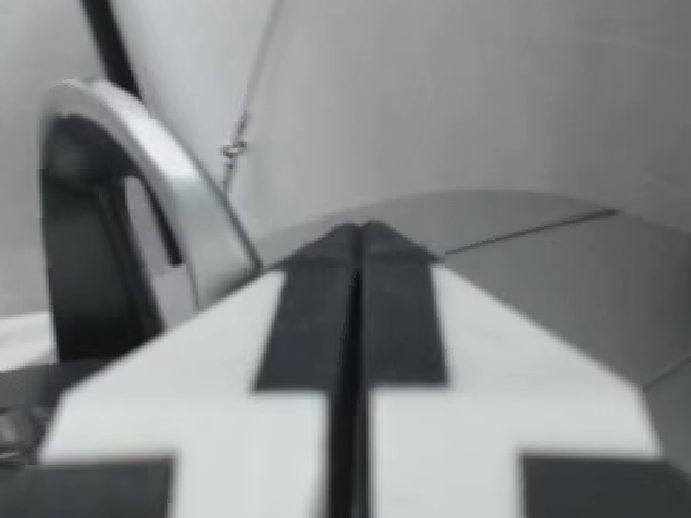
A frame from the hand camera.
### The spot at 425,357 is less than 0.04m from camera, true?
(A) Yes
(B) No
B

### Can you tell how far the spot at 504,156 is from the camera?
(A) 0.733m
(B) 1.336m
(C) 0.403m
(D) 0.221m
C

### Does the spot at 124,48 appear deeper in the image than the spot at 197,348?
(A) Yes
(B) No
A

### The spot at 124,48 from the spot at 517,107, distance?
(A) 0.893m
(B) 0.196m
(C) 0.419m
C

### Is the spot at 269,206 further away from the camera than the spot at 517,107?
(A) Yes
(B) No
A

### How far back from the lens is the spot at 263,181?
(A) 0.365m
(B) 1.056m
(C) 0.621m
(D) 1.796m
C

### So how far is the spot at 425,357 from the spot at 269,206?
(A) 0.293m
(B) 0.560m
B

### dist the spot at 263,181 to the spot at 504,156?
(A) 0.024m
(B) 0.053m
(C) 0.114m
(D) 0.248m
D

